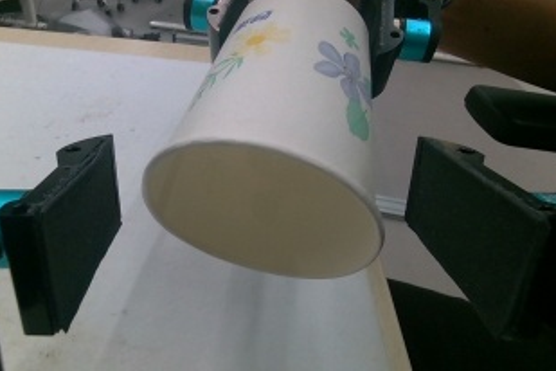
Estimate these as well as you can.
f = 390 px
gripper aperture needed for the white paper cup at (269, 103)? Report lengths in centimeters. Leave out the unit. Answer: 5.2
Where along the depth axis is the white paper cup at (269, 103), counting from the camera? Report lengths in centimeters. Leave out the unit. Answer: 9.3
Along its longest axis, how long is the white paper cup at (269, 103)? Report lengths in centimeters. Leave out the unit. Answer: 8.7
